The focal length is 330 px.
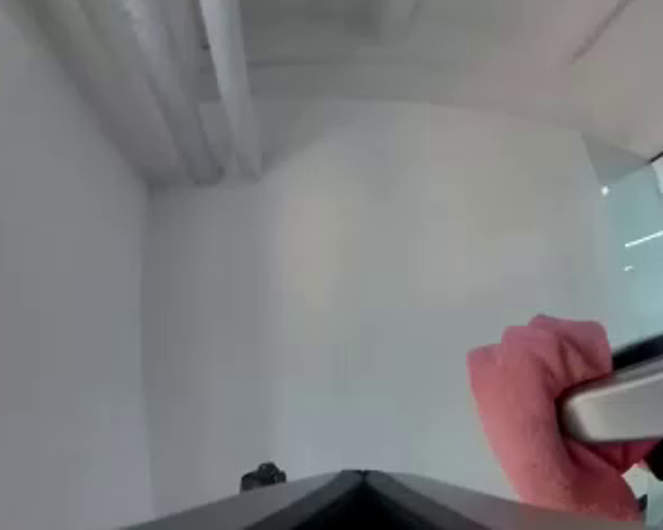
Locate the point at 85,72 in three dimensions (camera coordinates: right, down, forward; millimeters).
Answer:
(-798, -639, 911)

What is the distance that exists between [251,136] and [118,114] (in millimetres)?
531

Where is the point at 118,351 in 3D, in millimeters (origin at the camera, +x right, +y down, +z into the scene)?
(-816, 309, 1147)

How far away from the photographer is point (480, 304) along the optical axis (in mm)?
1459

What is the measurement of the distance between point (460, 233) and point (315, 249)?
27.92 inches

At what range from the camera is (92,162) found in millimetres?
1066

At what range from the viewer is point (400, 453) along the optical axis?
1219 millimetres

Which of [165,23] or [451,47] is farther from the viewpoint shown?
[451,47]

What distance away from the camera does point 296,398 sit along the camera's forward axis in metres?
1.285

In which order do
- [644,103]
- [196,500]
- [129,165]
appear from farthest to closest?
1. [644,103]
2. [129,165]
3. [196,500]

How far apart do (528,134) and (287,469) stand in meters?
2.303

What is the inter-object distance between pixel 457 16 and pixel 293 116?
1402mm

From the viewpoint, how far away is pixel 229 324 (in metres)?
1.381

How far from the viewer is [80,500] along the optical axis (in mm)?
715

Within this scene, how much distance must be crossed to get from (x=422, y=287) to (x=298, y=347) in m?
0.614

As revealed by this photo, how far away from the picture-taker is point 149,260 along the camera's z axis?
1464mm

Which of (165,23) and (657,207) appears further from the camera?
(657,207)

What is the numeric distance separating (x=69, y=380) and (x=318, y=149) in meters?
1.449

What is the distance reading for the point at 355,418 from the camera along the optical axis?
126.4 cm

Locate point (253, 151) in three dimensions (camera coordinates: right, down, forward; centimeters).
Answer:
(-35.1, -51.2, 148.8)

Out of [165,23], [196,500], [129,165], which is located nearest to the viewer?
[165,23]

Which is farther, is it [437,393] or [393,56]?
[393,56]

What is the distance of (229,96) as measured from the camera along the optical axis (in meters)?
1.138
